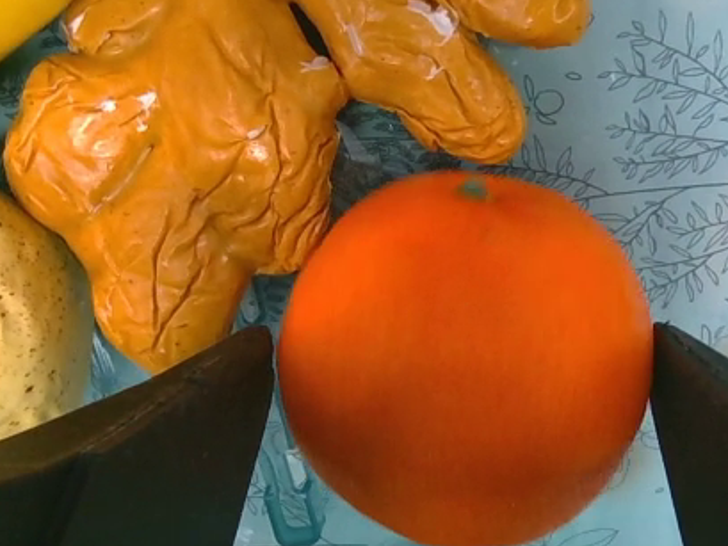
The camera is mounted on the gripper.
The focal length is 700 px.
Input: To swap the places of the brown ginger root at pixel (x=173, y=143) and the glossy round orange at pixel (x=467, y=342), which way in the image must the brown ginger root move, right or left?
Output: right
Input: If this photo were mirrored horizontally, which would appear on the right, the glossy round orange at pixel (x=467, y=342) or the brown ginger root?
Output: the brown ginger root
